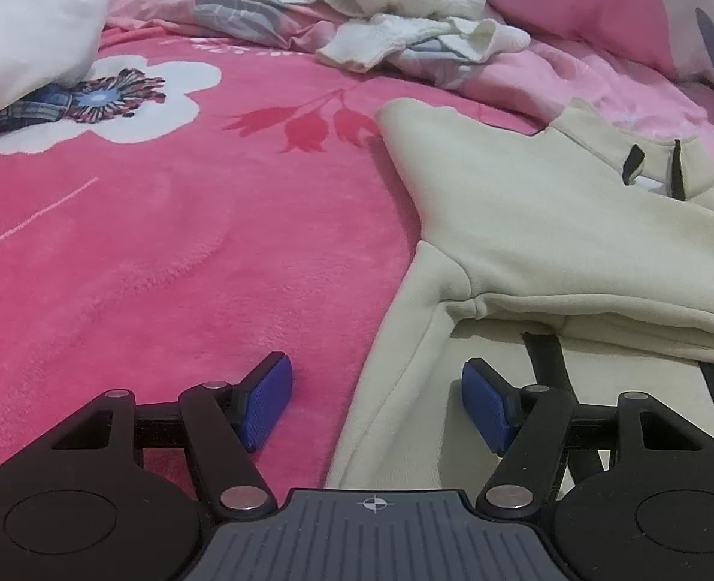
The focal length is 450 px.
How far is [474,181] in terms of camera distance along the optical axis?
0.23 m

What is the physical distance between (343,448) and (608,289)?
0.13 metres

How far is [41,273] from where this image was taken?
6.26 inches

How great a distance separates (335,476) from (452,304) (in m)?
0.08

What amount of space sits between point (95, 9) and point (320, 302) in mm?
391

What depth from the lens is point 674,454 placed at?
0.06m

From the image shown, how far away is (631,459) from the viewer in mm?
64

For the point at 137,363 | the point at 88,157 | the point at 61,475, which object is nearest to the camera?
the point at 61,475

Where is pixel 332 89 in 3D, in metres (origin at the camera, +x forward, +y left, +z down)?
(0.410, 0.025, -0.196)

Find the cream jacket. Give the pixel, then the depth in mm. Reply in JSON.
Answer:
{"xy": [554, 228], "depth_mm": 206}

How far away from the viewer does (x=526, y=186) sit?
0.24m

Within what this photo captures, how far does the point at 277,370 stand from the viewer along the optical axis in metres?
0.13

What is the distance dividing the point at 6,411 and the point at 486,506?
5.66 inches

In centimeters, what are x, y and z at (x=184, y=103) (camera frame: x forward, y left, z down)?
(33.6, 14.8, -15.5)

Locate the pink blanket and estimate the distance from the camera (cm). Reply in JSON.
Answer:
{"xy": [135, 258], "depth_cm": 17.9}

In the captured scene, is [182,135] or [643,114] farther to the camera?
[643,114]

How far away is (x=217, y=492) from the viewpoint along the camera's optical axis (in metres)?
0.07

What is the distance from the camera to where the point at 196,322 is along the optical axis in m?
0.16

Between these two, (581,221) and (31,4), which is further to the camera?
(31,4)
